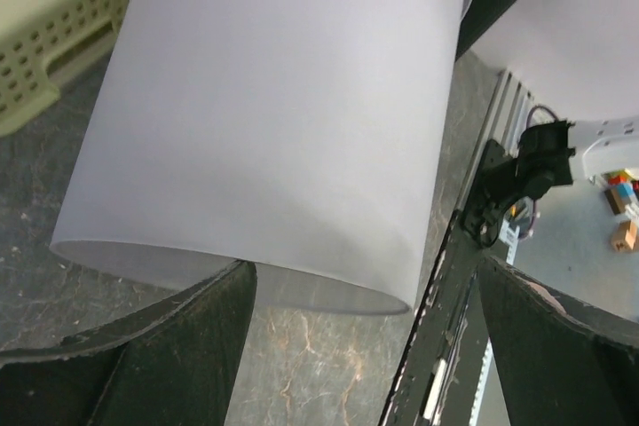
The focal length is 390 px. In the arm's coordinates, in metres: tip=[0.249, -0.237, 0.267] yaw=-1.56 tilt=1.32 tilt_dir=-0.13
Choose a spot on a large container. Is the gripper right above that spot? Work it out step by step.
Large container: pixel (261, 150)
Where the gripper would land: (365, 262)
Gap right in the picture ≈ -0.046 m
Gap up in the picture ≈ 0.032 m
Picture right, in the arm's axes = (cos(yaw), sin(yaw)) = (cos(-1.56), sin(-1.56)) = (0.011, -1.000)
Picture up, in the arm's axes = (-sin(yaw), cos(yaw)) = (1.000, 0.011)
Move = gap right · picture right + gap up · picture up = -0.046 · (0.011, -1.000) + 0.032 · (1.000, 0.011) = (0.031, 0.046) m
Goal = tip + move = (0.249, -0.237) + (0.031, 0.046) = (0.280, -0.191) m
Length of the move = √(0.031² + 0.046²) = 0.055 m
Lined up (within 0.02 m)? 0.055 ≥ 0.02, so no
